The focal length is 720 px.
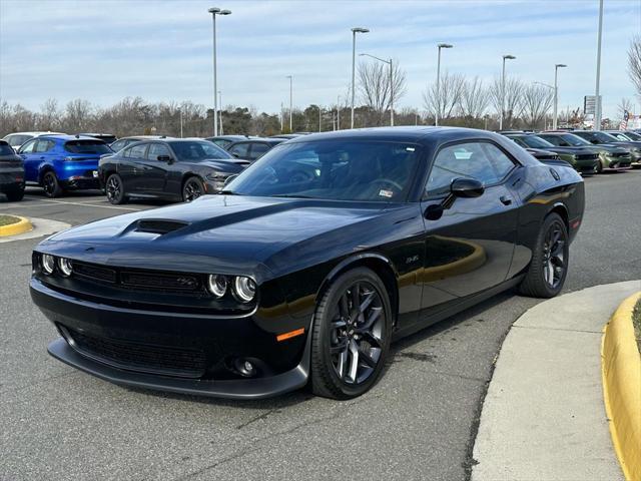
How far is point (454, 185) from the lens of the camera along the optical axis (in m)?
4.72

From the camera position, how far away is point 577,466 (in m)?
3.19

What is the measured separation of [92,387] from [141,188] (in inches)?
482

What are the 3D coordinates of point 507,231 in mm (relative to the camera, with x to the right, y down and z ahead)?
(1426, -65, 5480)

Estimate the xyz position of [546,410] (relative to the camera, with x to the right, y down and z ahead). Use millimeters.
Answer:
(1200, 902, 3814)

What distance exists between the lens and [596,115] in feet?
140

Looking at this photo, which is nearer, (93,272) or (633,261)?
(93,272)

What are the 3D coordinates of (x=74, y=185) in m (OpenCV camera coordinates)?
(-6.22, -1.38, 18.16)

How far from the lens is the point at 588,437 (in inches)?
137

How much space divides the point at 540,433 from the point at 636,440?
1.80ft

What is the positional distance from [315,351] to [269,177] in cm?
195

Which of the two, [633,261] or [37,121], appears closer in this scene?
[633,261]

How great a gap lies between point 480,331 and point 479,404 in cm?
146

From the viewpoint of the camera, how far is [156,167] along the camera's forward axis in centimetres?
1562

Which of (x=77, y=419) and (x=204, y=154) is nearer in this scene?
(x=77, y=419)

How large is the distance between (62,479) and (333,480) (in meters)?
1.18

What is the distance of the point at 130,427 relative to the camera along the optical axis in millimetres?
3658

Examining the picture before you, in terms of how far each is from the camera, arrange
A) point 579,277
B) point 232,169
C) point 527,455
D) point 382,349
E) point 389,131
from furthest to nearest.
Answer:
point 232,169, point 579,277, point 389,131, point 382,349, point 527,455

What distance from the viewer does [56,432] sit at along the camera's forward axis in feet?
11.9

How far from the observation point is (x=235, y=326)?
3.42m

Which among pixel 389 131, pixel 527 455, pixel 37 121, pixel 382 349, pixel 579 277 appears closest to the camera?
pixel 527 455

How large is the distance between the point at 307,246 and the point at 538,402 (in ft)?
5.05

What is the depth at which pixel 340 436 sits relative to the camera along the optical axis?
3520mm
